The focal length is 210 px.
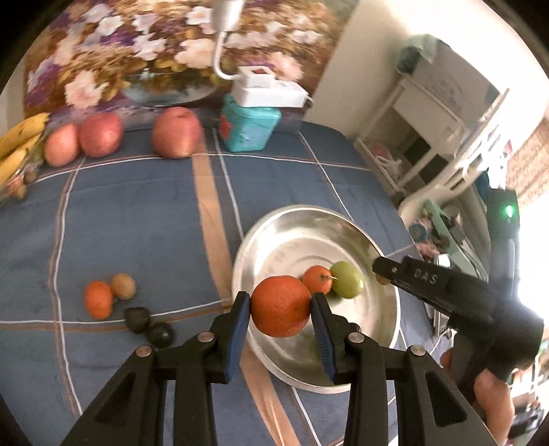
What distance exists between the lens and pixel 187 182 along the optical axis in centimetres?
24.5

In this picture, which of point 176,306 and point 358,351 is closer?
point 358,351

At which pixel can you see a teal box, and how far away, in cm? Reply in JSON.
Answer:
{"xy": [249, 127], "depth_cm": 27.6}

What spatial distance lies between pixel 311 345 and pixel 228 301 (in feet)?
0.335

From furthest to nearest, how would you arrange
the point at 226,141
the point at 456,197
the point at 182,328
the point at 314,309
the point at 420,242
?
1. the point at 456,197
2. the point at 420,242
3. the point at 226,141
4. the point at 182,328
5. the point at 314,309

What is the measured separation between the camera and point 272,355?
17.8 centimetres

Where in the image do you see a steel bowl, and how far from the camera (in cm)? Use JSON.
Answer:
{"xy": [275, 237], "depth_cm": 24.9}

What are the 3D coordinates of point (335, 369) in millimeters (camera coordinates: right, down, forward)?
(20, 45, 61)

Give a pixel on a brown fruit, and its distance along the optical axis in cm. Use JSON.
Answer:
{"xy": [124, 285], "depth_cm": 15.0}

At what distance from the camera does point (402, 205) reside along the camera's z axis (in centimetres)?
42.7

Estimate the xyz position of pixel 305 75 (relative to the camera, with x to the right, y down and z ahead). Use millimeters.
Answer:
(53, -305, 301)

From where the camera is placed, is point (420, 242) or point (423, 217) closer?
point (420, 242)

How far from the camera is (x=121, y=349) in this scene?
135 millimetres

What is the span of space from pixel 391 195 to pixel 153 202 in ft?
1.759

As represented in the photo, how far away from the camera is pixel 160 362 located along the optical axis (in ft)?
0.199

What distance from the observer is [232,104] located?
0.255 m

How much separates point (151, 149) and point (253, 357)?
30.8 cm

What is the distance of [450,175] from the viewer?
0.313 m

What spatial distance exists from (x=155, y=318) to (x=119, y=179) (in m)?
0.182

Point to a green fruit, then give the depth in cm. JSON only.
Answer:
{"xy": [347, 284], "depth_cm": 23.1}

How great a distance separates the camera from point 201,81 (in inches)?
9.83
